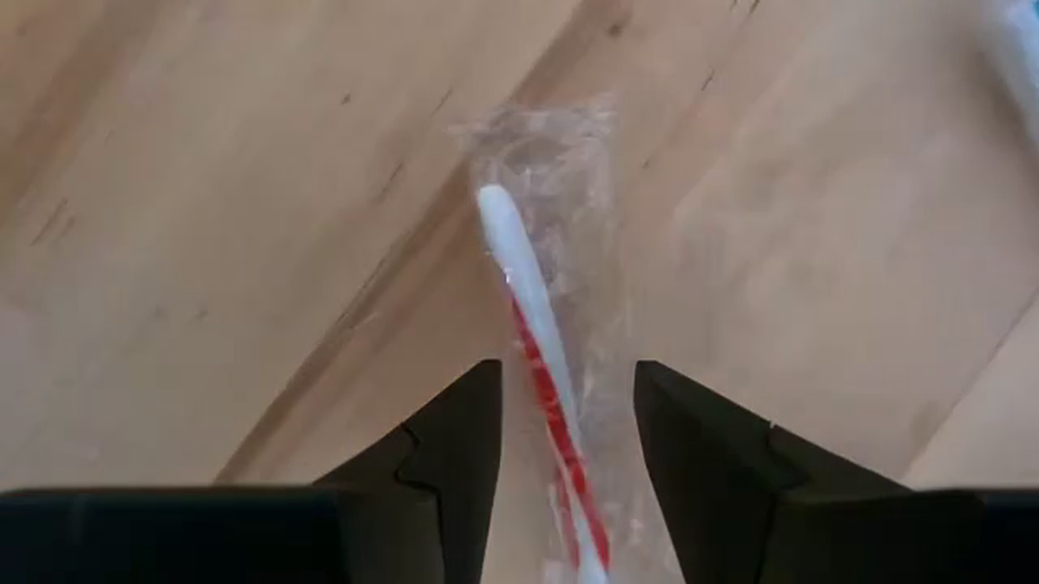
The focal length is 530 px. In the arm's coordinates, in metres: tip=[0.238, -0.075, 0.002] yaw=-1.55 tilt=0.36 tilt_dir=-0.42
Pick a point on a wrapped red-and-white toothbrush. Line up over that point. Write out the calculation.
Wrapped red-and-white toothbrush: at (528, 309)
Where the gripper would land: (563, 381)
Error right in the picture ~ -0.009 m
Error up in the picture ~ 0.016 m
Picture right, in the arm's axes = (cos(yaw), sin(yaw)) = (cos(-1.55), sin(-1.55)) = (0.021, -1.000)
Picture up, in the arm's axes = (-sin(yaw), cos(yaw)) = (1.000, 0.021)
Move = error right * picture right + error up * picture up = -0.009 * (0.021, -1.000) + 0.016 * (1.000, 0.021) = (0.016, 0.009) m
New position = tip + move = (0.238, -0.075) + (0.016, 0.009) = (0.254, -0.066) m
Distance to move = sqrt(0.016**2 + 0.009**2) = 0.018 m
Lined up before moving (within 0.02 m)? 0.018 < 0.02, so yes
